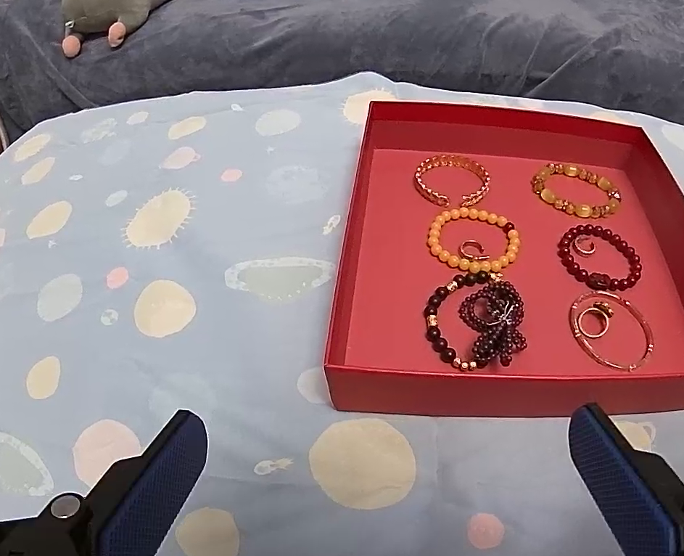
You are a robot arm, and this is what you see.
Pick the nearer of point [624, 422] and the pale blue cloth at pixel [253, 315]. Reply in plain English. Point [624, 422] is nearer the lens.
At what distance from the camera does point [639, 267] appear? Reply in plain English. That's 27 centimeters.
Taking depth into account, what's the distance between point [639, 267] and the pale blue cloth at pixel [253, 315]? Reply in plain English. They're about 27 centimeters apart.
